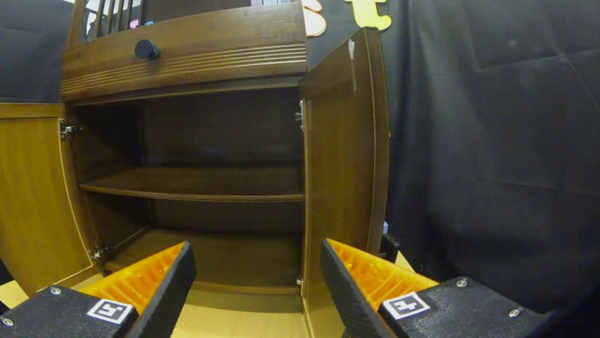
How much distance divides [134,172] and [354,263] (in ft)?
1.702

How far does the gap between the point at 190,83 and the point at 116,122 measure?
0.965ft

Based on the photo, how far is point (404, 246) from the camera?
1143 millimetres

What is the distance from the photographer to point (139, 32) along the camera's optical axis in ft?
0.977

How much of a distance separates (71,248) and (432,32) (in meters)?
1.368

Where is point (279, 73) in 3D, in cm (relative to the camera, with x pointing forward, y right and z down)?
(32.9, -2.5, -14.5)

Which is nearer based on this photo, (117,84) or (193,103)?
(117,84)

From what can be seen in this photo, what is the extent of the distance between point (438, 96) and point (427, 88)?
0.077 meters

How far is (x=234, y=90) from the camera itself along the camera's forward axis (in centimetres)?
33.8

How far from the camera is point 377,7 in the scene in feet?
3.116

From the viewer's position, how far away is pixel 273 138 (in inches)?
24.01

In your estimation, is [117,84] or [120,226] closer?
[117,84]

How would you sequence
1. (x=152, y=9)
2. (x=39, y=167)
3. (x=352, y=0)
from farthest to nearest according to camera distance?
(x=352, y=0) > (x=152, y=9) > (x=39, y=167)

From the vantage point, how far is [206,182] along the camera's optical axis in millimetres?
432

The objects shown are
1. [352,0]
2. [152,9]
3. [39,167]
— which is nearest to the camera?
[39,167]

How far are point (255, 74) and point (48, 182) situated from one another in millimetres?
412

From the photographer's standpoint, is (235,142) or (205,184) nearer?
(205,184)

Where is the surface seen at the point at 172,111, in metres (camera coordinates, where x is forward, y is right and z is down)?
(0.577, -0.317, -0.156)

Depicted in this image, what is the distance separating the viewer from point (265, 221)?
0.674 metres

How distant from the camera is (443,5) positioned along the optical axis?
71.9 centimetres

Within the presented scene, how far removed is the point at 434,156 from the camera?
0.968m

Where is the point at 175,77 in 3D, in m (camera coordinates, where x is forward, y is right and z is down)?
(0.321, -0.177, -0.146)

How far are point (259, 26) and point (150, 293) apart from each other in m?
0.372
